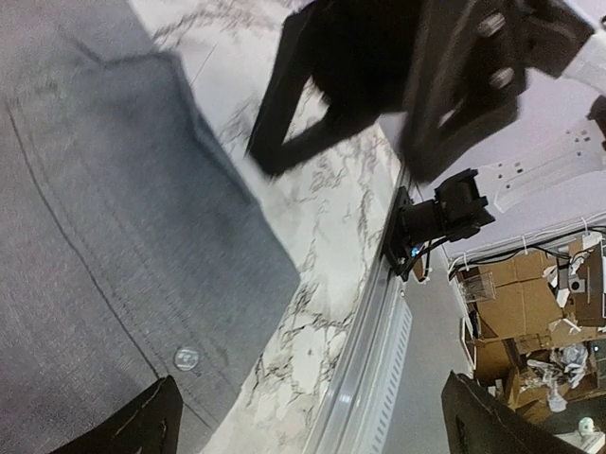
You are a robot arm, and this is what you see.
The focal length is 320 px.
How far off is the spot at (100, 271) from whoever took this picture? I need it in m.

0.126 m

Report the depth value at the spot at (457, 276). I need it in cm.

74.6 cm

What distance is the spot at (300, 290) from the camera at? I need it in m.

0.256 m

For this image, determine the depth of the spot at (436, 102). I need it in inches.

2.9 in

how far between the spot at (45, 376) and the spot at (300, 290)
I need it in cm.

19.3 cm

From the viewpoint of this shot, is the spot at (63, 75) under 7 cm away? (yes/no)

no

